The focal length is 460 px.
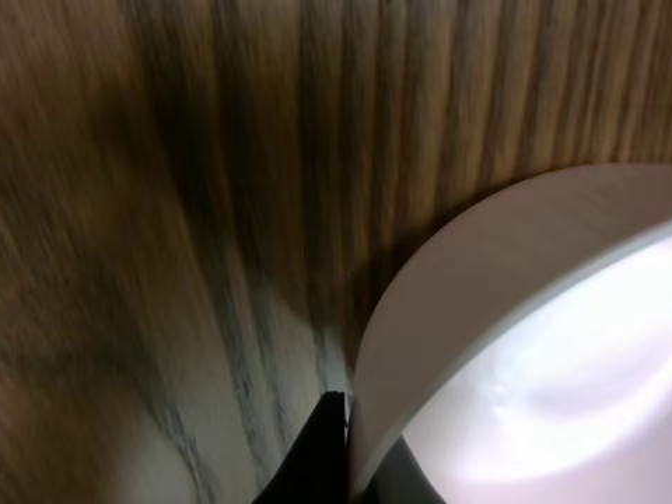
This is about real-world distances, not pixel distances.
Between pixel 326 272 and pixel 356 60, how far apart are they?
4.4 cm

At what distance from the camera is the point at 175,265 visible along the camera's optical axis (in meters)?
0.10

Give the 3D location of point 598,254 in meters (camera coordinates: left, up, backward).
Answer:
(-0.035, 0.000, -0.059)

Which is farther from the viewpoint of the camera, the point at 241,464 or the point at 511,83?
the point at 241,464

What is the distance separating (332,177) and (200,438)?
79 mm

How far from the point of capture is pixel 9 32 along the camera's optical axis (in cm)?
7.7

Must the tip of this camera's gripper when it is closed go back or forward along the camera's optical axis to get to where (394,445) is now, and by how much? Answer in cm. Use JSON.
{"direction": "back", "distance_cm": 2.7}

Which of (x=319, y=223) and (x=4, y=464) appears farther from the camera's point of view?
(x=4, y=464)

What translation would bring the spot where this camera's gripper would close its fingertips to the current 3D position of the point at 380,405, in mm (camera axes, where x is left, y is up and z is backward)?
(-4, 9, 21)

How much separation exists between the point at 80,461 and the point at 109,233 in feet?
0.22

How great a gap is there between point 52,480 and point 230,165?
0.10 meters

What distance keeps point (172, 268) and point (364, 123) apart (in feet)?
0.16

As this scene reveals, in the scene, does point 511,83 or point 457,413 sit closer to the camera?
point 511,83

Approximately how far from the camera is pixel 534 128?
0.301 feet

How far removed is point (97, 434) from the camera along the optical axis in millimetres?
117

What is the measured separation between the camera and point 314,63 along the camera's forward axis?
0.08 metres

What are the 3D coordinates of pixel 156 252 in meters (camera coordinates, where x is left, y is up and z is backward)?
(0.037, 0.000, -0.096)

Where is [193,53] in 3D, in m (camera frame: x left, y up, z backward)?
(0.025, 0.034, -0.080)

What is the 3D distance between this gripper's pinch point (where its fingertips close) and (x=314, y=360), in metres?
0.02

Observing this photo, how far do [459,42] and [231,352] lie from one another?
83 millimetres

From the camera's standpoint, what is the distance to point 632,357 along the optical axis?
0.12m

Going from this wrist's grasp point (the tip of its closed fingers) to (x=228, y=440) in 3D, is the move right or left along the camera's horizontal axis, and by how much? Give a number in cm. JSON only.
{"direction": "left", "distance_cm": 3.2}

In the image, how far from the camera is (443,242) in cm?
9.4

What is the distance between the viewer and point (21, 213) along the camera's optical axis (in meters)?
0.09

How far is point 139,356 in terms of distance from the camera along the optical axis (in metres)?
0.11
